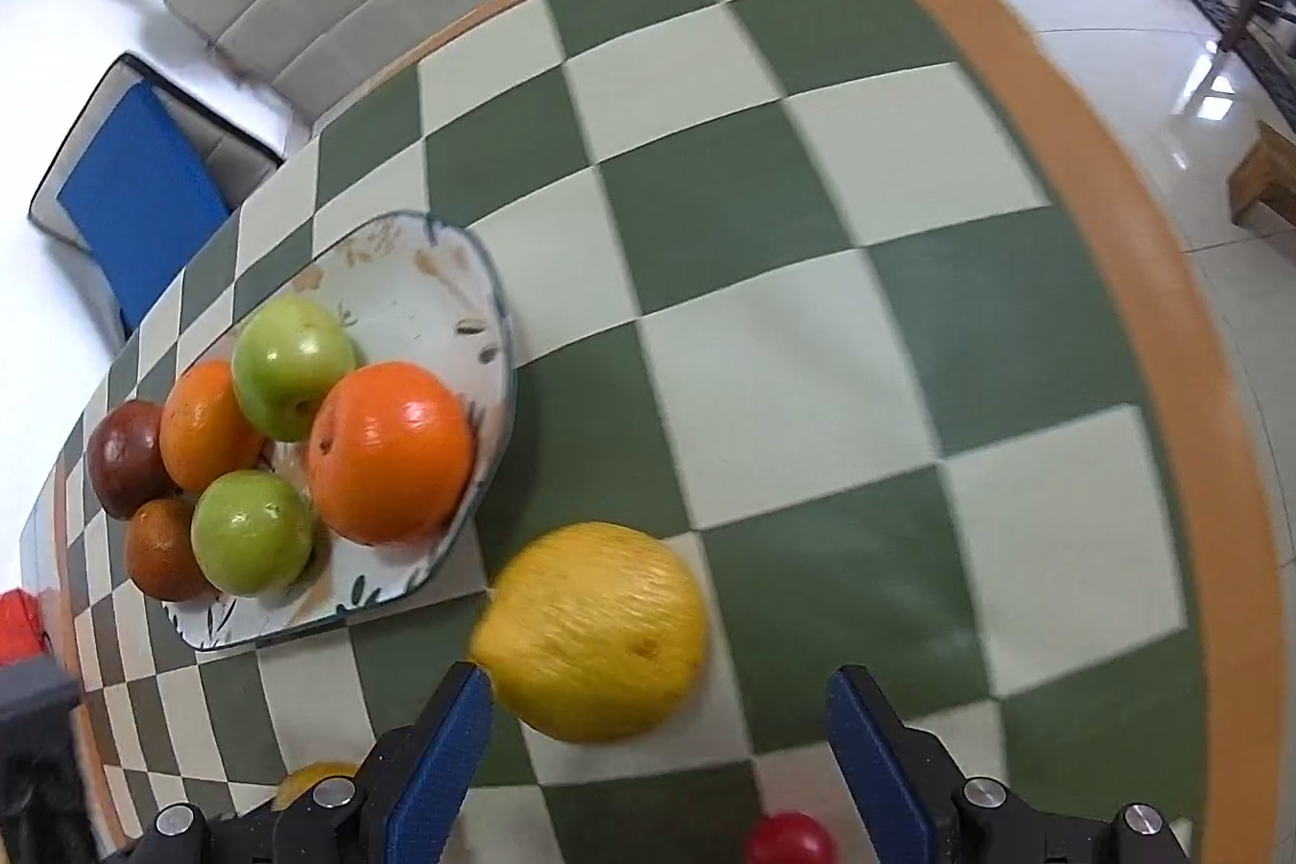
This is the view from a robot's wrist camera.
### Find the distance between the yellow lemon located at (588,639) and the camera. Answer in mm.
136

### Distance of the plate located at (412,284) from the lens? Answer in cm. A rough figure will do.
21

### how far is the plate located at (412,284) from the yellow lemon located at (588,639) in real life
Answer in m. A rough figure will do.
0.17

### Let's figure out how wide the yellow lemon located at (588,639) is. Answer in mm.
55

